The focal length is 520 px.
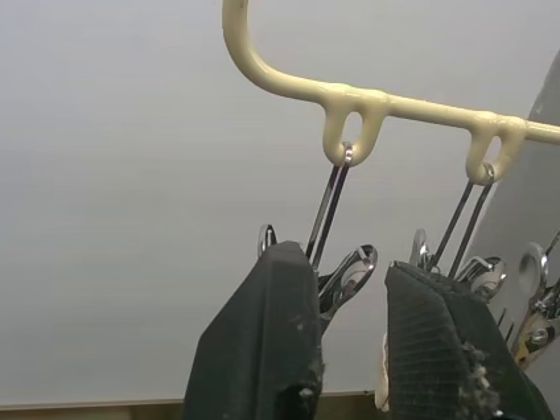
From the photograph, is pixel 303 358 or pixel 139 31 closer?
pixel 303 358

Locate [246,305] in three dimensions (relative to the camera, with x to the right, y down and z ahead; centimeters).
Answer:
(-0.5, 1.4, 7.7)

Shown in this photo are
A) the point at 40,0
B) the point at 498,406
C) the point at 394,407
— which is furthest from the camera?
the point at 40,0

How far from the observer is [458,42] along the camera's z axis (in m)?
0.74

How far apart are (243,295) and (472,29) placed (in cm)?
75.9

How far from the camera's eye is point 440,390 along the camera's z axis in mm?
71

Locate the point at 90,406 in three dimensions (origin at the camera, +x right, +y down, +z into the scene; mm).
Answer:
(-316, 328, 864)

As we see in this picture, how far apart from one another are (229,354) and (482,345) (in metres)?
0.04

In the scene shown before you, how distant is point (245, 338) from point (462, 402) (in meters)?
0.03

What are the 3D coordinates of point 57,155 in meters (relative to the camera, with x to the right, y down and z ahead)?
(-0.276, -0.067, 0.663)

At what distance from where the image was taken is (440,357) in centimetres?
7.3

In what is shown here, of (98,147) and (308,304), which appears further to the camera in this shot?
(98,147)

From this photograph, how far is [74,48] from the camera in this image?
616mm

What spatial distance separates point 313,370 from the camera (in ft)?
0.21

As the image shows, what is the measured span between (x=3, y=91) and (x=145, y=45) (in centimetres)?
17.0

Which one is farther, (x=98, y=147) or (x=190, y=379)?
(x=98, y=147)

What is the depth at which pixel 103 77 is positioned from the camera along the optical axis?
0.64 m

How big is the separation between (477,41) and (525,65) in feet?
0.32

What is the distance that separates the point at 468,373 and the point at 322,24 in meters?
0.66

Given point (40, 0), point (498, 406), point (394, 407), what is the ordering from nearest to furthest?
1. point (498, 406)
2. point (394, 407)
3. point (40, 0)

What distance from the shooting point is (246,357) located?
0.07 meters

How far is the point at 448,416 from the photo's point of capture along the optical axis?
6.8cm

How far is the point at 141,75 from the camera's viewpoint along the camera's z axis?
0.65m
